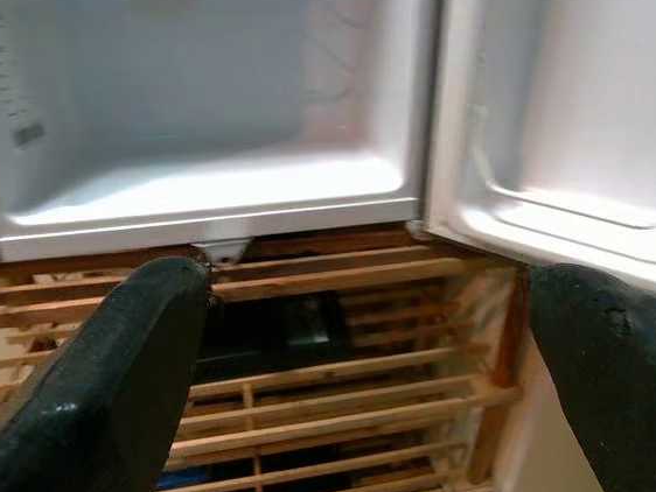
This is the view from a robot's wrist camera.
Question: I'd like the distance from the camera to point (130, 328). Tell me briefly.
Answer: 0.067 meters or so.

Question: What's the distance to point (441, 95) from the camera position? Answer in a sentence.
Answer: It's 0.365 meters away.

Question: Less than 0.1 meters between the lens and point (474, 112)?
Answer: no

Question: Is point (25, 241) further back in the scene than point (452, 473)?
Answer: no

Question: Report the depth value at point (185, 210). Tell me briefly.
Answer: About 0.423 meters from the camera.

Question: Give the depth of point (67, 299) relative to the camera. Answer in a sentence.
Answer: The camera is 0.395 meters from point (67, 299).

